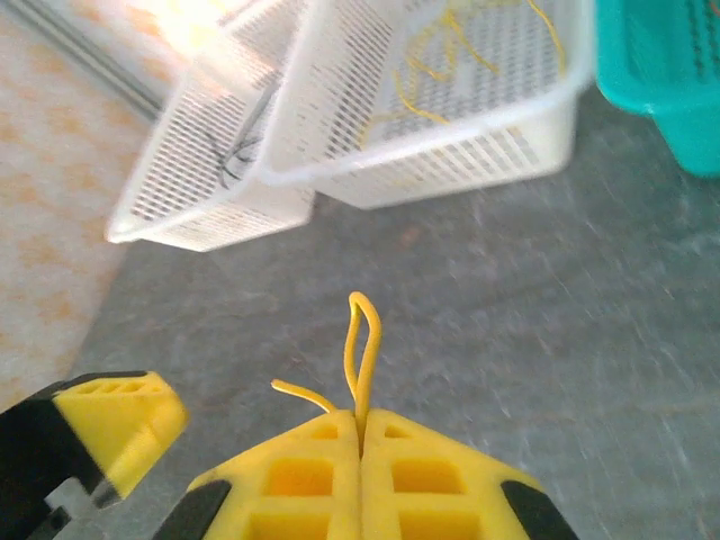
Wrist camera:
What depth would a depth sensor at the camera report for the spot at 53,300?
It's roughly 69.1 cm from the lens.

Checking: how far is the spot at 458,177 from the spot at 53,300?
Roughly 67.9 cm in a straight line.

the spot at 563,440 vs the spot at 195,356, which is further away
Farther: the spot at 195,356

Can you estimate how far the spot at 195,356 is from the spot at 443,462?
45.9 cm or so.

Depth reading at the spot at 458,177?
The camera is 33.6 cm from the spot at 458,177.

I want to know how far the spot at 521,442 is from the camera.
25.9 cm or so.

